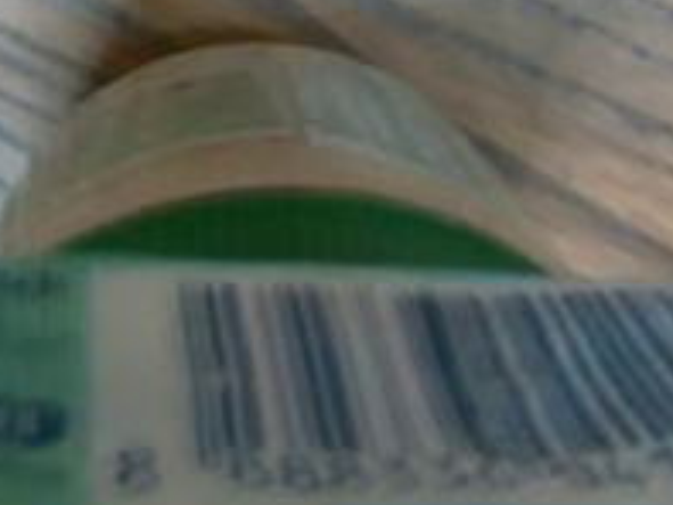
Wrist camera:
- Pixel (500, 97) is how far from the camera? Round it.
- The camera is 15 centimetres from pixel (500, 97).
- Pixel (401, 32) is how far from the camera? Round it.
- The camera is 15 centimetres from pixel (401, 32).
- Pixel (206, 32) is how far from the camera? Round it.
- The camera is 15 centimetres from pixel (206, 32).
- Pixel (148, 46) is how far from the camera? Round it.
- The camera is 15 centimetres from pixel (148, 46).
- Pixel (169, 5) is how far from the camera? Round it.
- The camera is 15 centimetres from pixel (169, 5).
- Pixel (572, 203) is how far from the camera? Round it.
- The camera is 16 centimetres from pixel (572, 203).
